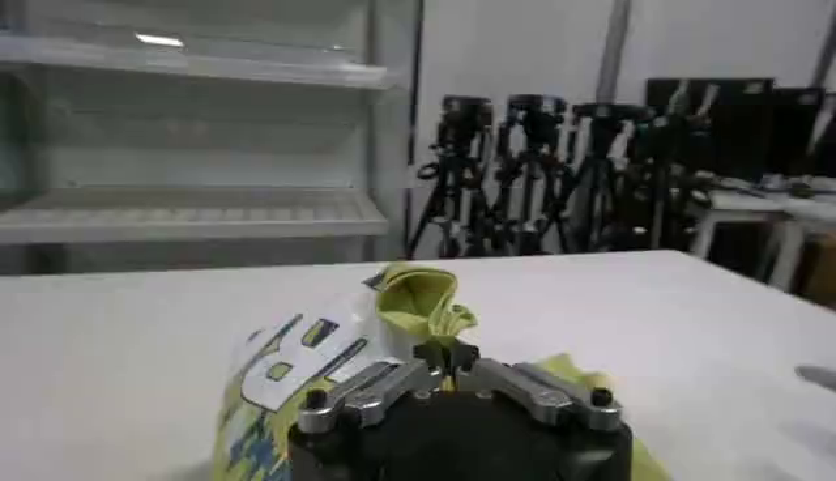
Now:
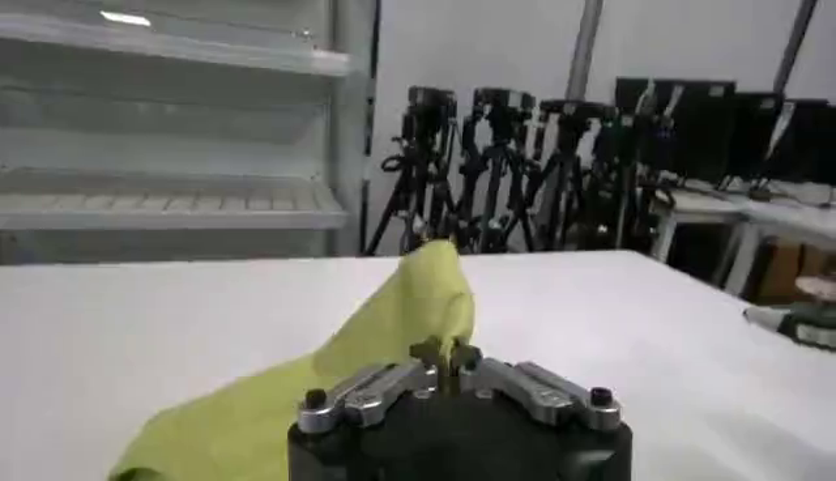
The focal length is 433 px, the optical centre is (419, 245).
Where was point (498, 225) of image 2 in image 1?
[532, 228]
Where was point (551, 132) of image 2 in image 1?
[584, 135]
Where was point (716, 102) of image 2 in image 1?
[753, 99]
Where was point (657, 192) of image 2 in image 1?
[694, 192]
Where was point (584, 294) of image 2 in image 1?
[635, 293]
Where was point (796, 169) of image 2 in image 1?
out of view
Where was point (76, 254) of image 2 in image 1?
[132, 264]
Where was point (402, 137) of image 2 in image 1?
[438, 146]
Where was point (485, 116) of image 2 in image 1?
[519, 123]
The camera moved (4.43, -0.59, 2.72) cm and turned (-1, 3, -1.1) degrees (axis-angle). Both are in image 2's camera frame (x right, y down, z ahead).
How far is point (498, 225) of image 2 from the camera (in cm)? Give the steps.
In image 1: (532, 228)
Lens distortion: small
Corrected for the turn = (532, 228) rotated by (1, -3, 1.1) degrees = (509, 223)
Shift in x = 509 - 498 = 11 px
Pixels from centre = 509 - 419 = 90 px
Depth = (focal length · move right - pixels from centre · move ahead) / shift = (433 · 4.43 - 90 · 2.72) / 11 = (1918.19 - 244.8) / 11 = 1673.39 / 11 = 152.1 cm
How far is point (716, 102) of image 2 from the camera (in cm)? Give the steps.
In image 1: (753, 99)
Lens distortion: small
Corrected for the turn = (753, 99) rotated by (1, -3, 1.1) degrees = (723, 102)
Shift in x = 723 - 716 = 7 px, too small to triangulate
Estimated depth ≈ 161.8 cm
